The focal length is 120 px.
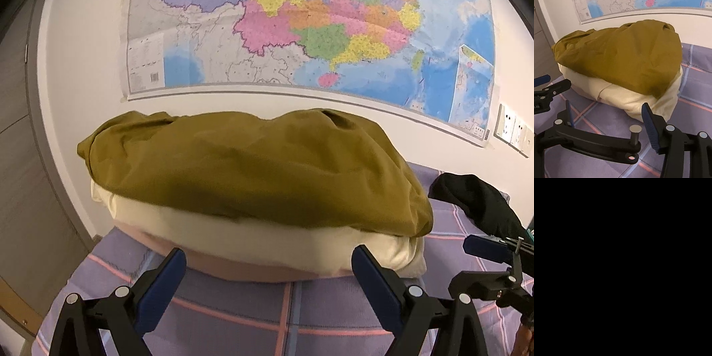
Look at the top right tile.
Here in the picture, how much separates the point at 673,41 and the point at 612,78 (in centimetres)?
14.6

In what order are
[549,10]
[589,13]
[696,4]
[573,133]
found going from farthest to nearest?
[549,10], [589,13], [696,4], [573,133]

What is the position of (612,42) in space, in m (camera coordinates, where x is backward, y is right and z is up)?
(-0.235, -0.021, 0.098)

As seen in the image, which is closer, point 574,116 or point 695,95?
point 695,95

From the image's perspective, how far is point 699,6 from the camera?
0.659ft

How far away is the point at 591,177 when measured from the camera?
155mm

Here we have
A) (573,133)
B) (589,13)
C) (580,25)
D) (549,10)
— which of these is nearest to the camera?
(573,133)

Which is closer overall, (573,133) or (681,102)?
(573,133)

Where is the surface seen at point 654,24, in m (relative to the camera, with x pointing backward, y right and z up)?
(-0.242, 0.078, 0.151)

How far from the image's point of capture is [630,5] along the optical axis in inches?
13.56

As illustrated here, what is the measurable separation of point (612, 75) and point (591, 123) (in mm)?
119

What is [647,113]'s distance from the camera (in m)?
0.11

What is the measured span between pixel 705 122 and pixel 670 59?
0.449ft

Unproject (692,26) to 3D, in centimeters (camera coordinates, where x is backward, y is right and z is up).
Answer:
(-25.7, 20.3, 17.1)

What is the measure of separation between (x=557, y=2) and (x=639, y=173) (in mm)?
1091

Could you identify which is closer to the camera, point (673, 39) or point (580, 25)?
point (673, 39)

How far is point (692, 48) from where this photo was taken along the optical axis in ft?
0.94

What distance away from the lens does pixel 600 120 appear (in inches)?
9.70

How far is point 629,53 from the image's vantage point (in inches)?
8.20

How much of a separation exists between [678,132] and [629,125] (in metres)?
0.15

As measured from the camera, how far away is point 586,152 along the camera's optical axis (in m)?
0.07

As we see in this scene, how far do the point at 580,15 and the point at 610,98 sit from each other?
617 mm

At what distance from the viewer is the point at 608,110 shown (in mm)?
260
